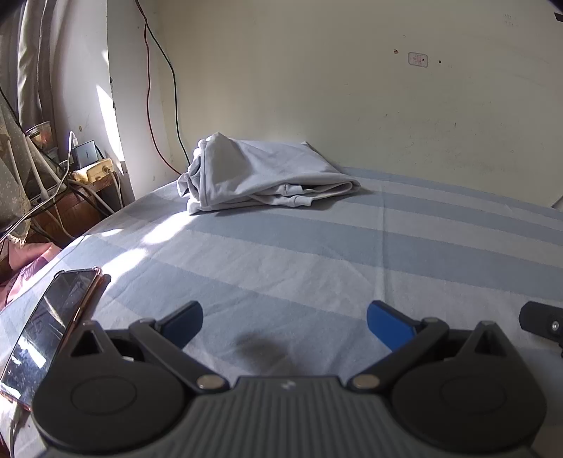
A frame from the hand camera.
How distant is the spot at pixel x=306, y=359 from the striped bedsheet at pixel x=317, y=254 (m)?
0.105 m

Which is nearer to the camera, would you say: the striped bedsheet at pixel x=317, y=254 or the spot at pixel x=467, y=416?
the spot at pixel x=467, y=416

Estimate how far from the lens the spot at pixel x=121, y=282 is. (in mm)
205 mm

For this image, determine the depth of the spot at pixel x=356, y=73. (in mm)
363 mm

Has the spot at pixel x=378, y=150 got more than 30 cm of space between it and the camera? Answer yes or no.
yes

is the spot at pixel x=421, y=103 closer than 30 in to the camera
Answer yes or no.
yes

